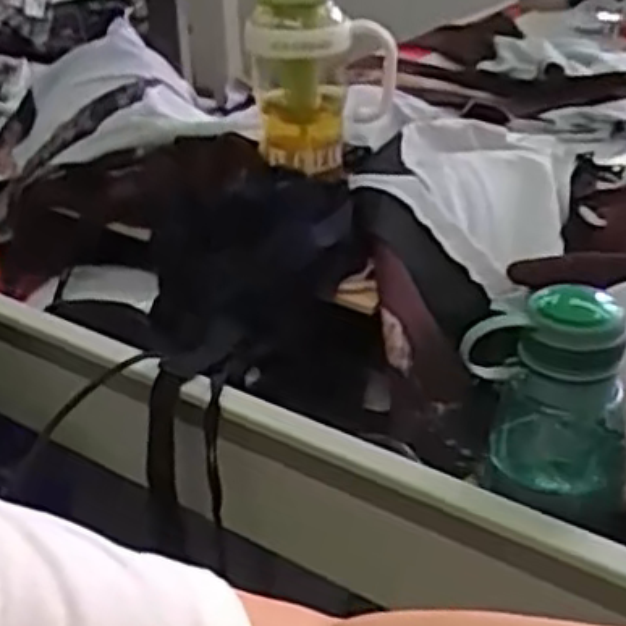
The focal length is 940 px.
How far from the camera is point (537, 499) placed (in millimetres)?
597

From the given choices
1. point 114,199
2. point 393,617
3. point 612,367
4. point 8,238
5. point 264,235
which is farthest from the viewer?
point 8,238

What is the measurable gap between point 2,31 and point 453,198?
1353mm

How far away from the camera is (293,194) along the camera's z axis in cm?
86.4

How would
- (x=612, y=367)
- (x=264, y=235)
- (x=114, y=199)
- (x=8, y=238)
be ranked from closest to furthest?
(x=612, y=367)
(x=264, y=235)
(x=114, y=199)
(x=8, y=238)

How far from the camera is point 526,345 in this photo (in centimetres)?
56.7

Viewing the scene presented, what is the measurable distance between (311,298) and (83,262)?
330 mm

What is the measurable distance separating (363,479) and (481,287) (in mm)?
305

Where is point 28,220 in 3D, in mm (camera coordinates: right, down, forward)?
(-317, -102, 1070)

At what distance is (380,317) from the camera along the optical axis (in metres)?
0.826

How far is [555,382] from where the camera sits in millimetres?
569

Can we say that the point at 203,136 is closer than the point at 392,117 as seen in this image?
Yes

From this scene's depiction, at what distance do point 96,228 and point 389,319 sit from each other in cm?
36.7

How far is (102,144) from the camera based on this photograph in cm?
103.5

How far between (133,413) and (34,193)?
0.354 m

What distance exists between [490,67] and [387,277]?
2.045 feet

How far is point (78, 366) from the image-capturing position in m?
0.815

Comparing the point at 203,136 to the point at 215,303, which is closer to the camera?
the point at 215,303

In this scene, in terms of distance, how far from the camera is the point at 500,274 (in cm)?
88.2

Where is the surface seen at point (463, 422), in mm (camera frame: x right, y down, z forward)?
(141, 103, 872)

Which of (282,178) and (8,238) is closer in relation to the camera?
(282,178)

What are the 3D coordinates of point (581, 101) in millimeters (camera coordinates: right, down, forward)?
(345, -272, 1210)

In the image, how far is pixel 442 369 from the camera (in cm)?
86.7
